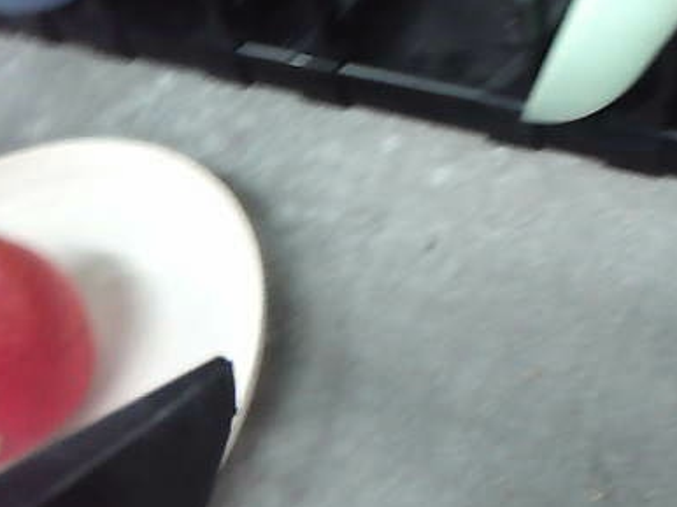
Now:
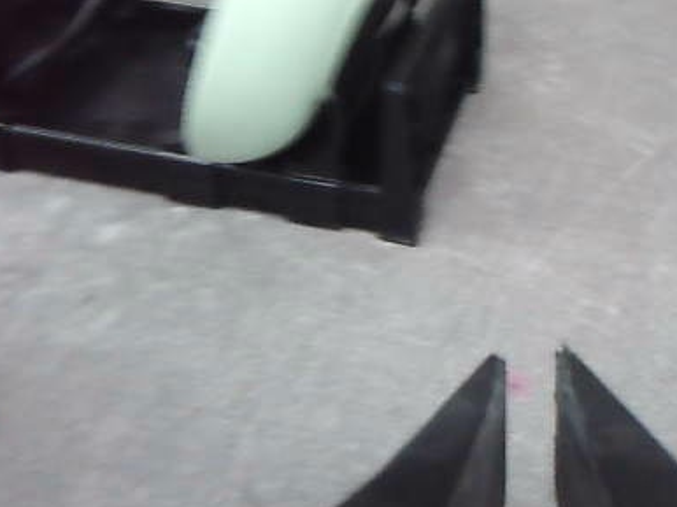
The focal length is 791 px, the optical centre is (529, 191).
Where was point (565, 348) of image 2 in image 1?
out of view
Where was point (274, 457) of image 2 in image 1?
[619, 428]
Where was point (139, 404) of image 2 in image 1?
[488, 359]
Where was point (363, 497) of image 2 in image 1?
on the gripper
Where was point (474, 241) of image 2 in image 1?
out of view
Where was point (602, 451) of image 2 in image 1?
on the gripper
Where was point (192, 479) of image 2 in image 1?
[544, 443]
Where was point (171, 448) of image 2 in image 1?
[522, 407]
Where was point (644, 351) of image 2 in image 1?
out of view
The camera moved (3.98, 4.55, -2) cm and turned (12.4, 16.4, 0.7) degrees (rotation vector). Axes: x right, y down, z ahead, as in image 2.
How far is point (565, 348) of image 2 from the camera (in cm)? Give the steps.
Same point in image 1: out of view, so can't triangulate
Depth ~ 28.7 cm
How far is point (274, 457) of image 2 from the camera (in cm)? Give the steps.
Same point in image 1: (619, 428)
Lens distortion: small
With the camera's turn undone = (619, 428) rotated by (-12.4, -16.4, -0.7) degrees = (392, 635)
Parallax in y = 635 - 457 = 178 px
Pixels from centre = 635 - 191 = 444 px
Depth = (focal length * move down - pixels from centre * move ahead) / parallax = (791 * 4.55 - 444 * (-2)) / 178 = (3599.05 - (-888)) / 178 = 4487.05 / 178 = 25.2 cm
